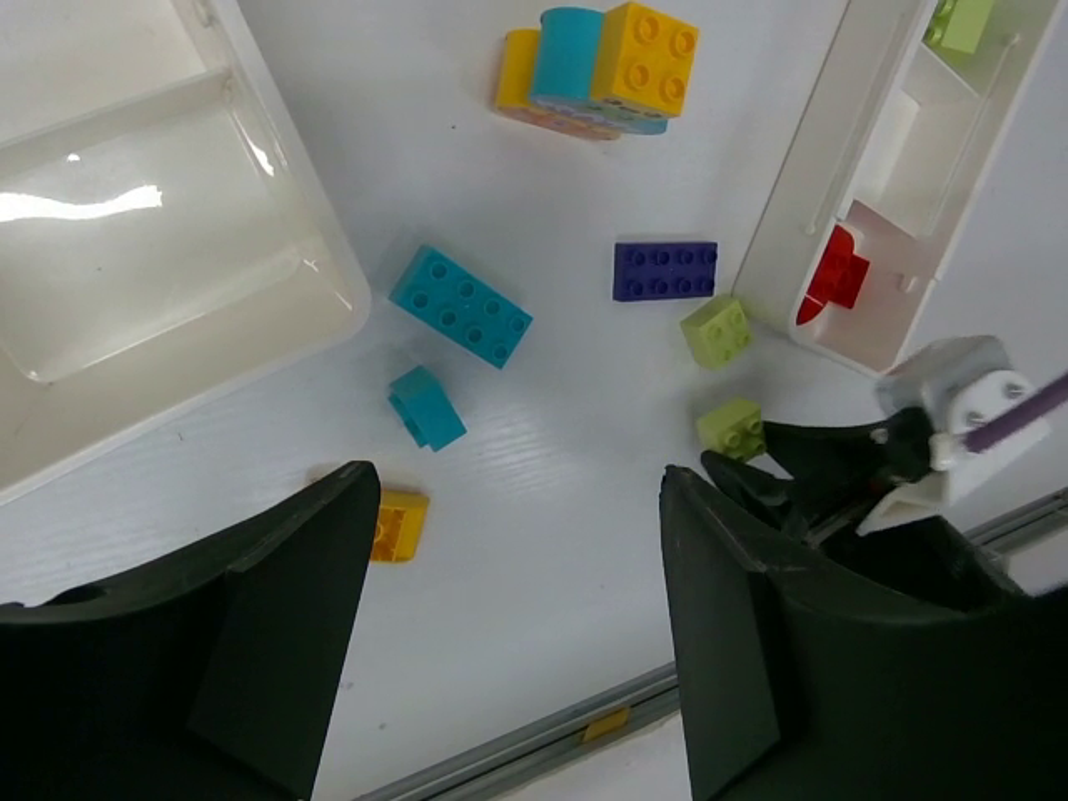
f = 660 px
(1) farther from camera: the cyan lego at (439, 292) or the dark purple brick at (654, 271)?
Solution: dark purple brick
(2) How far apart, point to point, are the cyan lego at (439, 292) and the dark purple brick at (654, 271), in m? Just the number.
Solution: 0.127
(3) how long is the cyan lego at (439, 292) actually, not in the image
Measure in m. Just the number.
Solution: 0.066
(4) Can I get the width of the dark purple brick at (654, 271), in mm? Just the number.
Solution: 30
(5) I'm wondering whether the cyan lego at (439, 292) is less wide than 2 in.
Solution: Yep
